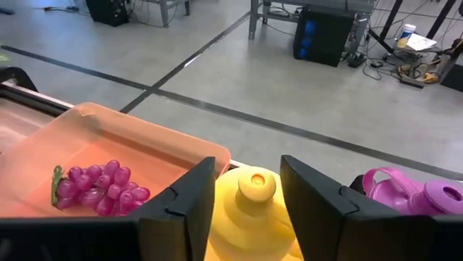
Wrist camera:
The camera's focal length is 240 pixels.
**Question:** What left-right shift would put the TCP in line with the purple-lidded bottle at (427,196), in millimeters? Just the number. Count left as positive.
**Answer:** -81

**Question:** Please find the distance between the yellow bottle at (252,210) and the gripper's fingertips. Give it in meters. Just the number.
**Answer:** 0.019

